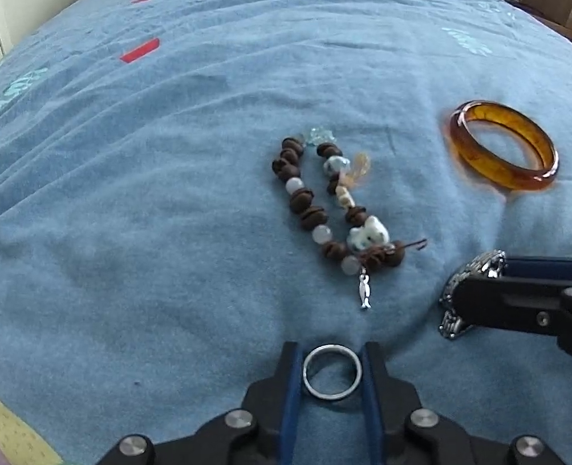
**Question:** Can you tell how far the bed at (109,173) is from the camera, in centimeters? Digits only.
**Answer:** 17.0

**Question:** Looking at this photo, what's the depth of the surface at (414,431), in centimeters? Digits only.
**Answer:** 6.7

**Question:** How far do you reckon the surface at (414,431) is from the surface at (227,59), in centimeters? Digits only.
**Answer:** 26.4

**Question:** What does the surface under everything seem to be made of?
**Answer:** Wrinkled blue fabric

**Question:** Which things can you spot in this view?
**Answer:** I can see a silvery ring, a beaded bracelet with a fish charm, an amber-colored bangle, a silvery linked item partly hidden on the right, black gripper parts and blue fabric.

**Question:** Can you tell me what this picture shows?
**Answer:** A gripper holds a small silvery ring over a blue fabric surface where a few other pieces of jewelry are lying.

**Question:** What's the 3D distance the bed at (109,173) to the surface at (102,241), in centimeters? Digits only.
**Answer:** 4.6

